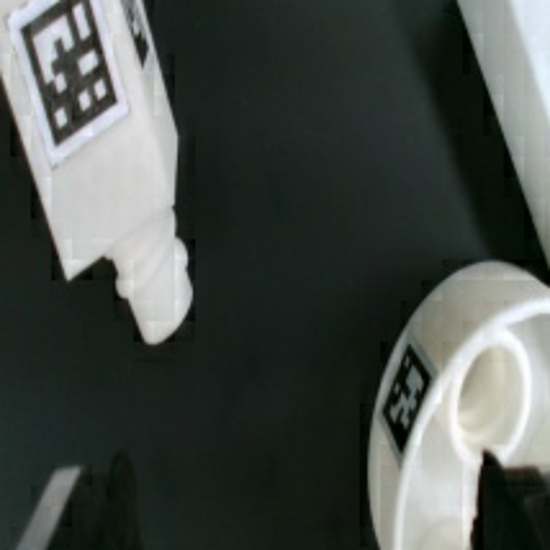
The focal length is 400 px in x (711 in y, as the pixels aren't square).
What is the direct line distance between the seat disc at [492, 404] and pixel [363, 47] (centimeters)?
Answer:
around 9.4cm
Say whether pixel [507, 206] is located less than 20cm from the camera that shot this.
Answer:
yes
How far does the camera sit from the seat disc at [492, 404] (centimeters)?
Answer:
around 16.0cm
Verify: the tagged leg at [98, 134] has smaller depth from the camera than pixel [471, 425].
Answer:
yes
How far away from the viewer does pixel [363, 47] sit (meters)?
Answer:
around 0.156m
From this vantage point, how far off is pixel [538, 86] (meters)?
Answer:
around 0.132m
